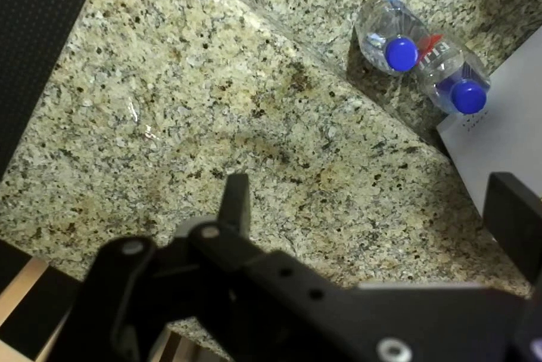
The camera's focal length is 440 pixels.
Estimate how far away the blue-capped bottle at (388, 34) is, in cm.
43.3
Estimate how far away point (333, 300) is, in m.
0.083
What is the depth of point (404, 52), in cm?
41.4
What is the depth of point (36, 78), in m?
1.530
